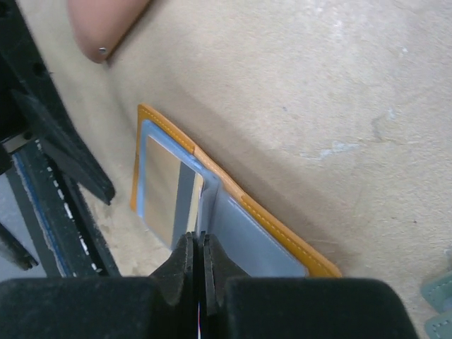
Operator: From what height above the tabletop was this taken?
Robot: It's 6.6 in up.
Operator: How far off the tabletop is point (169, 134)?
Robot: Its height is 1.1 in.
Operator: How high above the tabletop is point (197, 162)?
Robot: It's 1.2 in up.
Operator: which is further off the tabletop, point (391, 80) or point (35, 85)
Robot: It's point (35, 85).
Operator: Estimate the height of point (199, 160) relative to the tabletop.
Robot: It's 1.2 in up.
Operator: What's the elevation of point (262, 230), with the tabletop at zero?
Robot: It's 1.4 in up.
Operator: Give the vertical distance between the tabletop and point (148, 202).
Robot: It's 0.8 in up.
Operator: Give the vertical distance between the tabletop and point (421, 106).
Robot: Its height is 0.0 in.
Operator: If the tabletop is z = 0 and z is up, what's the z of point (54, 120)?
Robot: It's 3.3 in up.
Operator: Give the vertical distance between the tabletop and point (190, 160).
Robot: Its height is 1.3 in.
